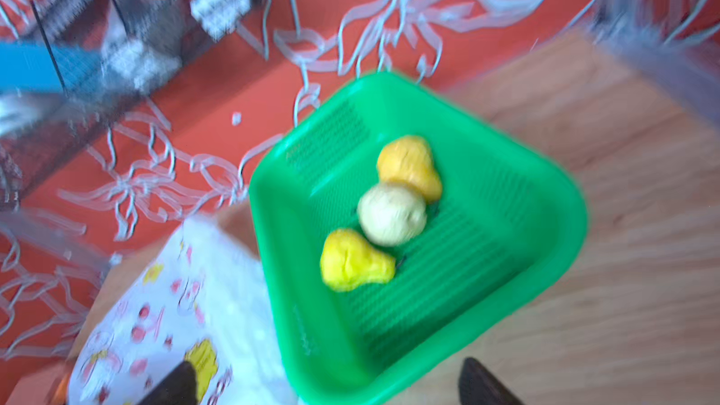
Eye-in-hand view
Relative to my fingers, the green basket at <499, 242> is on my right.
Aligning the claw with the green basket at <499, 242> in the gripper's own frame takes 0.173 metres to the right and 0.085 metres down.
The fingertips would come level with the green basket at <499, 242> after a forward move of 0.201 metres.
